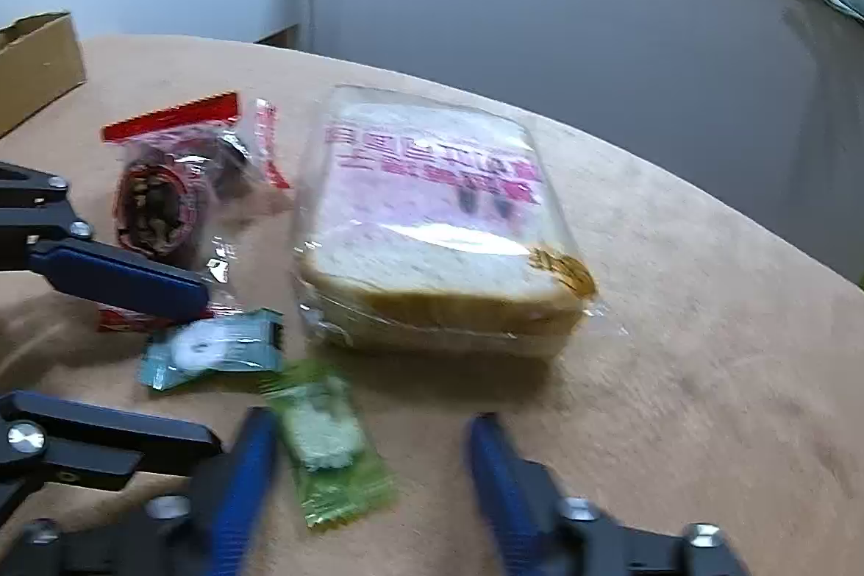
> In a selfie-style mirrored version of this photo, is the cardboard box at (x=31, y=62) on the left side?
no
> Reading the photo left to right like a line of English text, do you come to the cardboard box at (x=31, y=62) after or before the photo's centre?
before
